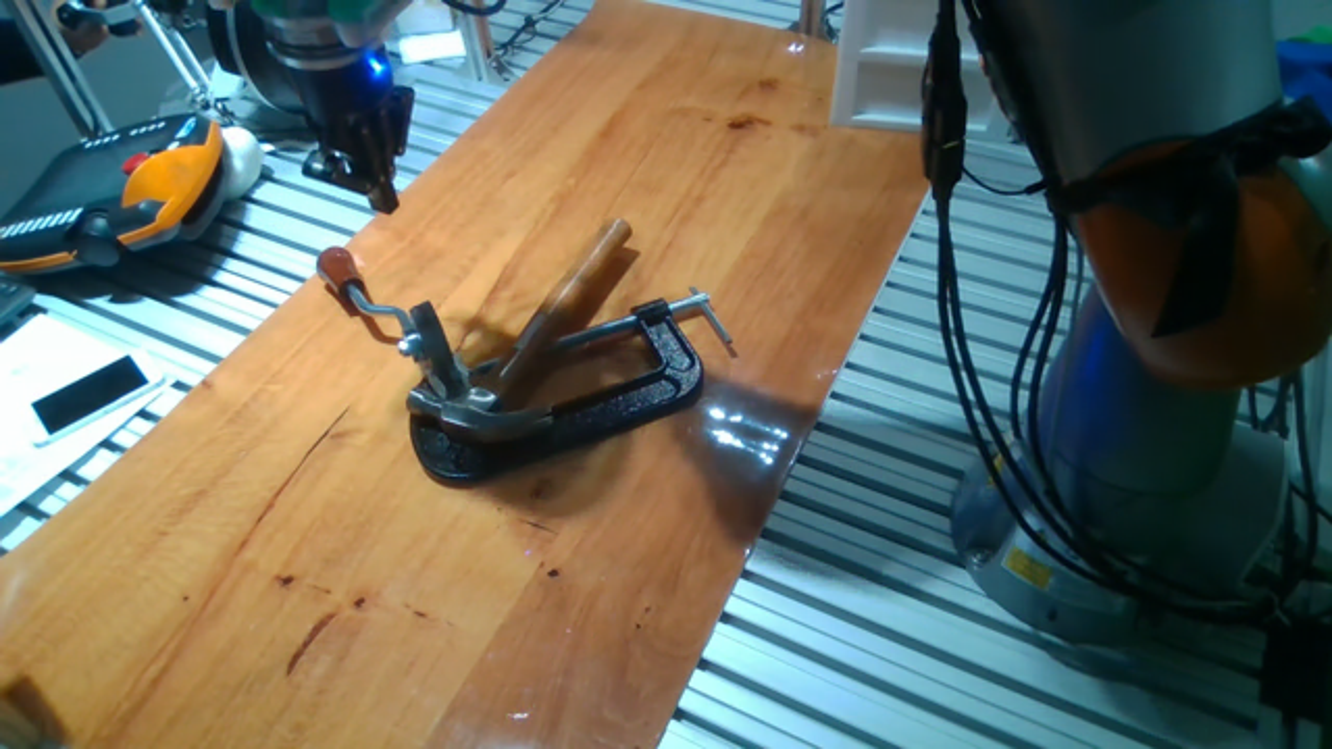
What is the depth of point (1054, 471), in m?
0.694
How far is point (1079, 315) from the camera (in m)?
0.690
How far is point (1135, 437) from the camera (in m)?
0.657
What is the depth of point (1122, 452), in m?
0.658
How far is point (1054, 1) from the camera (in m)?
0.466
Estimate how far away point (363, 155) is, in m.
0.784
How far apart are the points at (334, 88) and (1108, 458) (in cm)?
61.7
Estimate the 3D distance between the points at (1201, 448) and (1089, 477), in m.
0.073
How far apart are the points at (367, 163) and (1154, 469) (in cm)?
64.1
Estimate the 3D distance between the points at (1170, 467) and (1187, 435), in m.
0.024
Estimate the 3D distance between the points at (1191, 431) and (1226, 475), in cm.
4.1
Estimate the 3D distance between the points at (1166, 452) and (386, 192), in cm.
64.6
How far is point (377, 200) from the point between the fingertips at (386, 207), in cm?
2.7
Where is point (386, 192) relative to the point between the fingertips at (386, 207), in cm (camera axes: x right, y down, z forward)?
0.8, -0.8, -2.7
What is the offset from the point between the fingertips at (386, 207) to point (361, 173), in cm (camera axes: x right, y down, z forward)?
-0.7, -2.0, -4.9
